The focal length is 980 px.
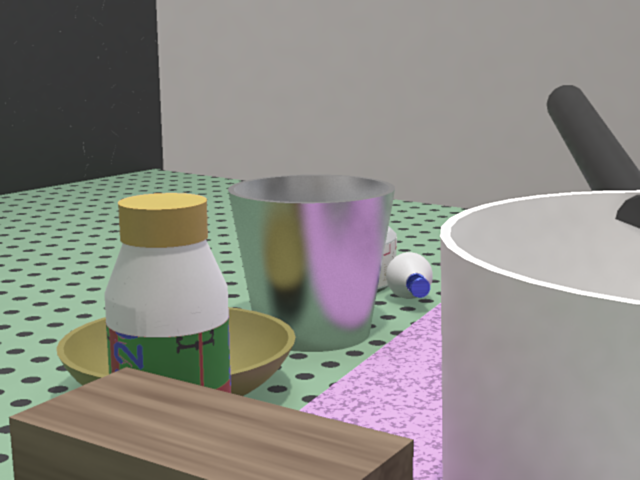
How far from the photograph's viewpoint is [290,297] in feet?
1.601

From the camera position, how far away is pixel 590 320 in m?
0.249

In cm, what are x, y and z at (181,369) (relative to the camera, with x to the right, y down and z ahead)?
(-4.6, 4.3, 32.9)

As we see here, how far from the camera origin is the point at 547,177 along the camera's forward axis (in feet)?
14.417

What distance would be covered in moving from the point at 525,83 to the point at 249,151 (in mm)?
1258

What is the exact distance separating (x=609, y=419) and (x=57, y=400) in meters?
0.153

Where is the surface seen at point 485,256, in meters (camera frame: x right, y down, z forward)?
(0.061, 0.006, 0.365)

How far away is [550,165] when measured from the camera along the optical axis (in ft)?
14.391

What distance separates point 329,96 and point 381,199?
3554 mm

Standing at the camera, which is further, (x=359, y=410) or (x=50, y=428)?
(x=359, y=410)

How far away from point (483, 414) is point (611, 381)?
0.048 m

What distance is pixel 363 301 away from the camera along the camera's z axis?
1.641 ft

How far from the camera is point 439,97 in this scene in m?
4.148

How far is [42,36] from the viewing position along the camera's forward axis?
0.956 metres

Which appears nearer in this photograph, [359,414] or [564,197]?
[564,197]

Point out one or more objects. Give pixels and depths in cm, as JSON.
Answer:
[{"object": "bulb", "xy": [409, 276], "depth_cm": 56.4}]

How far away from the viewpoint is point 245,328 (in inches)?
18.78

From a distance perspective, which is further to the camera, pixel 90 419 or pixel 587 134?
pixel 587 134
